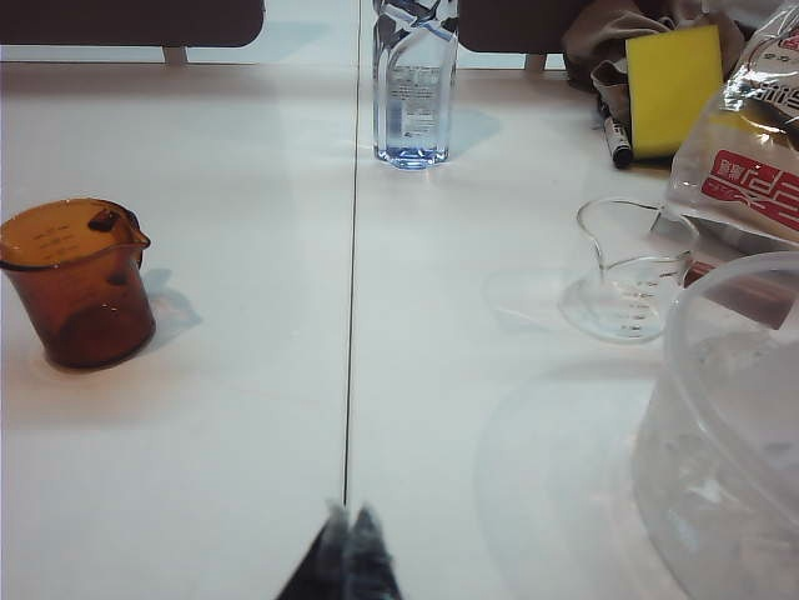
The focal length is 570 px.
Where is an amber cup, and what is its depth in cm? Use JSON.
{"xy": [79, 281], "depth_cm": 24.2}
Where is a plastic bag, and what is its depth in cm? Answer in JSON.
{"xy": [749, 150], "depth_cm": 33.6}
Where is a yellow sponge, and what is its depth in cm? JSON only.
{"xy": [674, 88], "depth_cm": 45.4}
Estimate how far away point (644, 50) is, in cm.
46.9
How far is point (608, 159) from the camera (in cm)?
47.6
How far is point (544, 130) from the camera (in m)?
0.520
